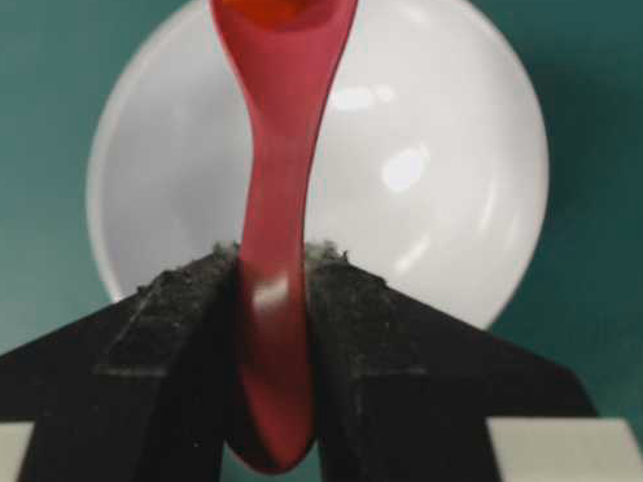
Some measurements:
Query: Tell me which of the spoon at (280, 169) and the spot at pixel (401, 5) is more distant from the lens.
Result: That would be the spot at pixel (401, 5).
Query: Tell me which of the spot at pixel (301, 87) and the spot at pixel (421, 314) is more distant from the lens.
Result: That would be the spot at pixel (301, 87).
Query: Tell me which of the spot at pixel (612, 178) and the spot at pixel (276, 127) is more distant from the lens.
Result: That would be the spot at pixel (612, 178).
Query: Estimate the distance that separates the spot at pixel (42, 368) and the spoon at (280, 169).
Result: Roughly 77 millimetres in a straight line.
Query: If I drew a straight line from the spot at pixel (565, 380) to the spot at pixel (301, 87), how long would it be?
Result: Straight line: 92 millimetres.
